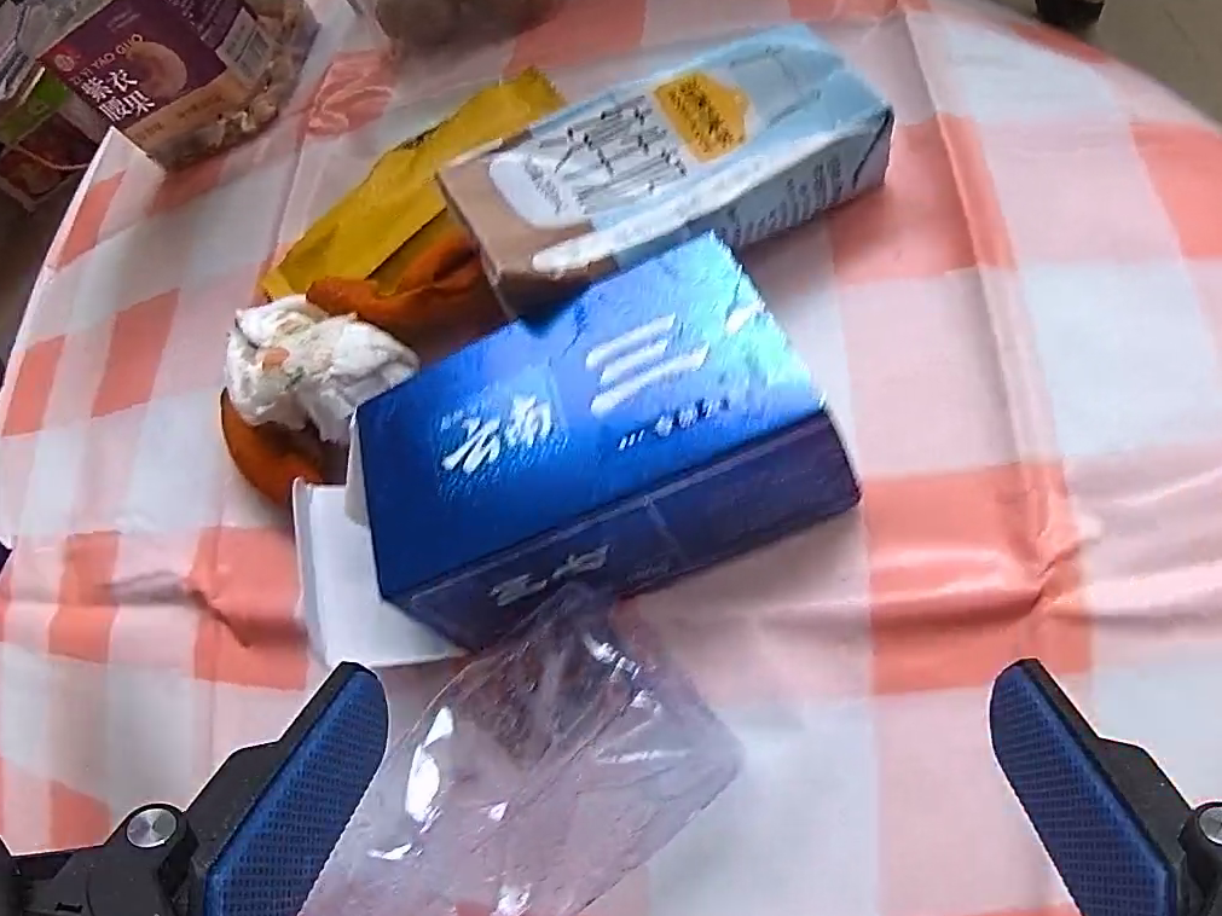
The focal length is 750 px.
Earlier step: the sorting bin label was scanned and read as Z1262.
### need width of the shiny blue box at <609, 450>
7.1 cm

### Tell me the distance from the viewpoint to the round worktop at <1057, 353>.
18.2 cm

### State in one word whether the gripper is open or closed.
Open

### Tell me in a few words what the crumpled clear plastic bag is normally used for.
Holding or wrapping items

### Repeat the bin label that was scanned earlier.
Z1262

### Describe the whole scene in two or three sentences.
A table with a checked pink and white covering holds a shiny blue box, a light blue and brown carton, a yellow wrapper, orange peel-like pieces, a crumpled white tissue and a clear plastic bag. Packaged food containers sit near the far left edge of the table. Two blue-padded gripper fingers reach in from the bottom corners.

